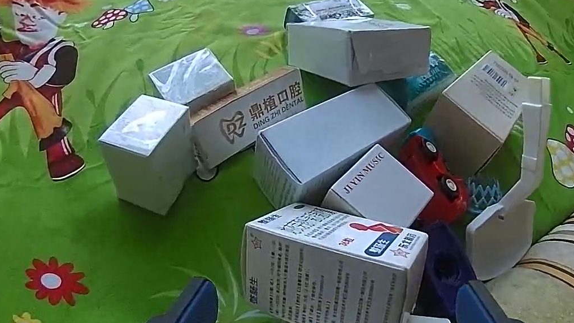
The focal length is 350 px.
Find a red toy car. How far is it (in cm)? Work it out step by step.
Pixel: (421, 156)
Opposite edges: (418, 130), (449, 223)
Apparent span = √((449 - 418)² + (223 - 130)²) = 98 px
Physical span ≈ 5.7 cm
Depth = focal length × physical span / apparent span = 350 × 5.7 / 98 = 20.4 cm
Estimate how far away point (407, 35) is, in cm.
20.0
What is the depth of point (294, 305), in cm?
13.4
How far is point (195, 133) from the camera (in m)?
0.18
